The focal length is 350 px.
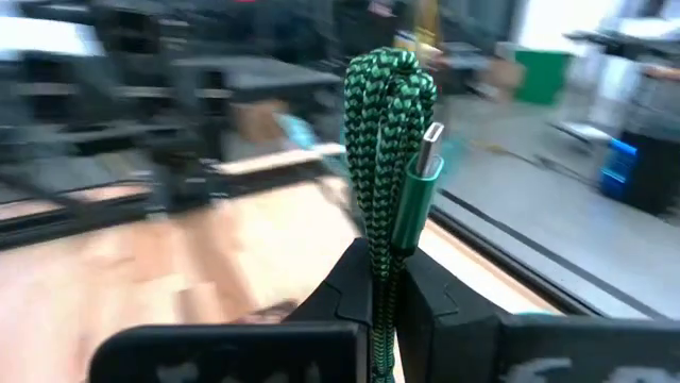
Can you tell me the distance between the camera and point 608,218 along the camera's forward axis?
219.5cm

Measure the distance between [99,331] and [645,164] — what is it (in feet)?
9.790

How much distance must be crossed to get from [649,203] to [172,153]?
115.44 inches

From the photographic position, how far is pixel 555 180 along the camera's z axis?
267.2 cm

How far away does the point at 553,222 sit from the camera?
7.031 feet

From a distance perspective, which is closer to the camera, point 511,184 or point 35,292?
point 35,292

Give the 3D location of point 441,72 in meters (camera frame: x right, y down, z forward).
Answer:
(0.805, -1.001, 2.912)

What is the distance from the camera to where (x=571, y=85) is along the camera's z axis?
3.792m

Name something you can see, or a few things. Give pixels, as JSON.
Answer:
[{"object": "green braided USB-C cable", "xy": [388, 160]}]

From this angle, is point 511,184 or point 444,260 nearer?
point 444,260

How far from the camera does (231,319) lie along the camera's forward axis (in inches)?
15.81

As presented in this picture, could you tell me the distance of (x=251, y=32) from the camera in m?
3.281

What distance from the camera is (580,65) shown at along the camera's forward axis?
3.691 m

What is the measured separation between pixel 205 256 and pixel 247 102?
0.614 m

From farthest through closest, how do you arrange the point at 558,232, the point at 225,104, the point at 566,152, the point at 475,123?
the point at 475,123
the point at 566,152
the point at 558,232
the point at 225,104

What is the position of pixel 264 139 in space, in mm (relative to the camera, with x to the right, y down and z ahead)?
(-803, -495, 3340)

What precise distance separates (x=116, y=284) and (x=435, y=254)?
1.455 feet

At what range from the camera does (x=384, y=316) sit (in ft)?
0.290
